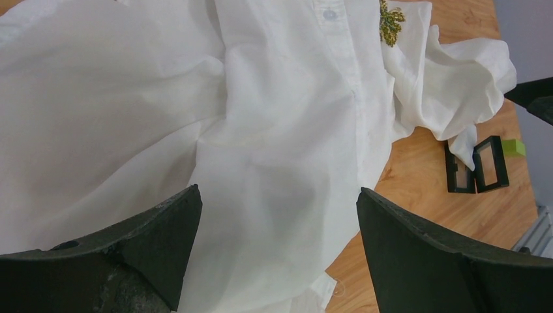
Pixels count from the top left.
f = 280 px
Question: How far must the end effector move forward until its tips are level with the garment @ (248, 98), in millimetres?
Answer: 63 mm.

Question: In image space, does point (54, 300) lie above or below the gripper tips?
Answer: Below.

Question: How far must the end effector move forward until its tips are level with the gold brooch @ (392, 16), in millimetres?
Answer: 191 mm.

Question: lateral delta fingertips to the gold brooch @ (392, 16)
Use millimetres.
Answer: Right: 106 mm.

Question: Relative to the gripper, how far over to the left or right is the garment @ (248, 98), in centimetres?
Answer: Left: 2.0 cm.

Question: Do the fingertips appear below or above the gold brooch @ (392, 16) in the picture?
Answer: Below.

